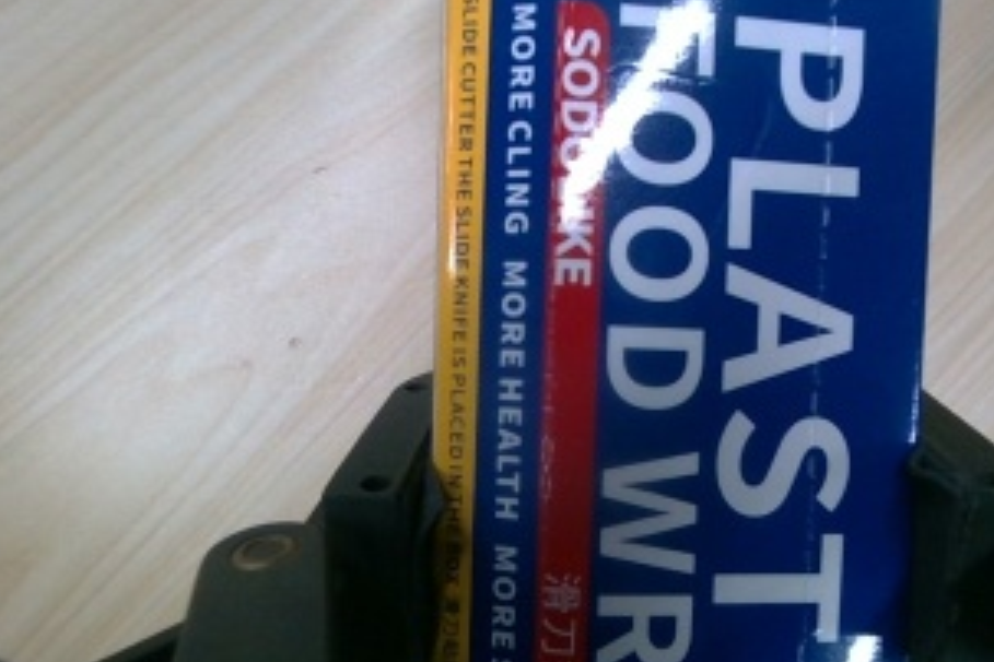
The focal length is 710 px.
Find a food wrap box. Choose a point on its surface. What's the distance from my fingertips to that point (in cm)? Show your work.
Where the fingertips would meet: at (638, 421), depth ≈ 11.4 cm
Food wrap box: at (690, 119), depth ≈ 7.6 cm
Forward = object depth - fingertip depth = 7.6 - 11.4 = -3.8 cm
Right of the fingertips ≈ 0.2 cm
Down from the fingertips ≈ -3.5 cm
Straight-line distance = √(forward² + right² + down²) = √((-3.8)² + 0.2² + (-3.5)²) = 5.2 cm
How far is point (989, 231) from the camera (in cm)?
26.0
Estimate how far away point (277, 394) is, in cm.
20.7
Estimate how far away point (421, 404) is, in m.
0.091
